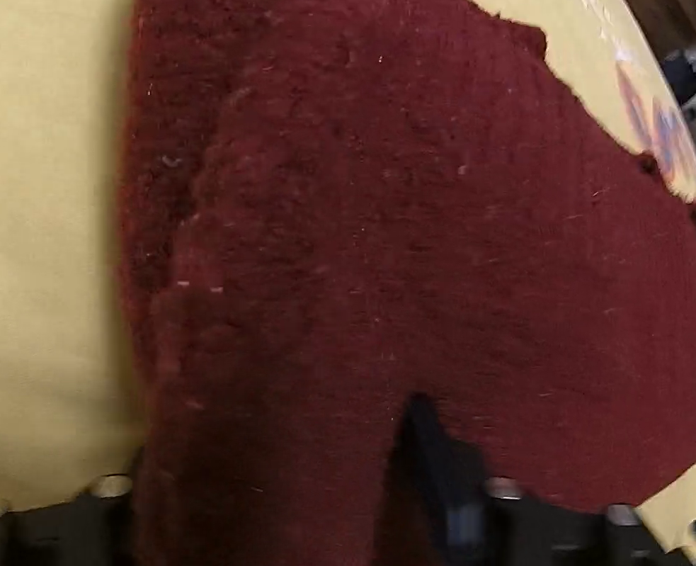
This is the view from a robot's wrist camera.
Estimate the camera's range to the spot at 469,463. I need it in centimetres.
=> 9
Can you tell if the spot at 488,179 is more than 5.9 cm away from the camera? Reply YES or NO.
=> YES
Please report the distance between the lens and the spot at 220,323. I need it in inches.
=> 3
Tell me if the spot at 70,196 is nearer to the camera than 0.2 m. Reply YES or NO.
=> YES
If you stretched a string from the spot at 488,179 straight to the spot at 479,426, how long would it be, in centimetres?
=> 8
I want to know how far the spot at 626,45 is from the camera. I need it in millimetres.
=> 482
